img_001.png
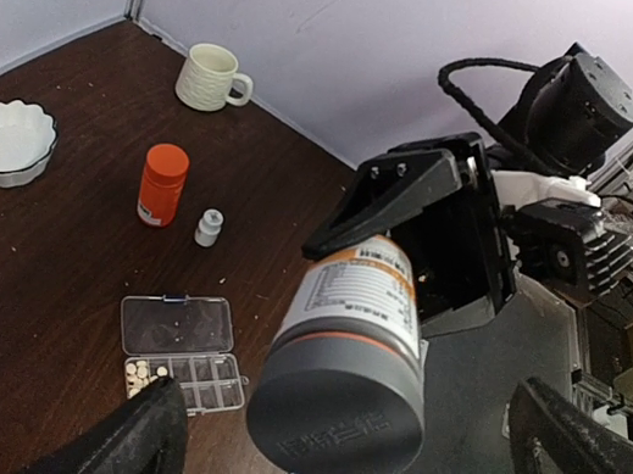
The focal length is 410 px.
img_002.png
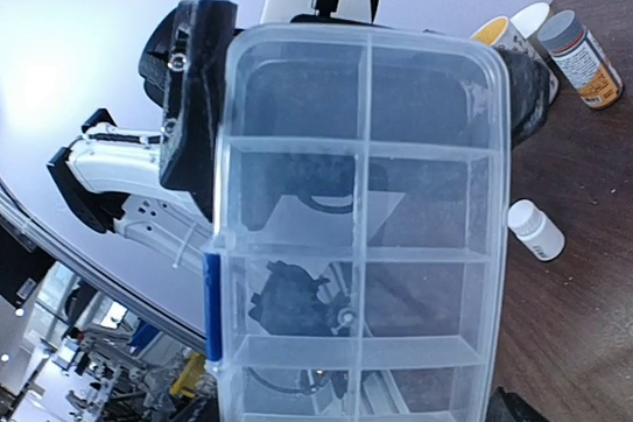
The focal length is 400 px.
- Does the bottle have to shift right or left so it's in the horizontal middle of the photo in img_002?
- Left
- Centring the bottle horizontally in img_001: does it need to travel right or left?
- Right
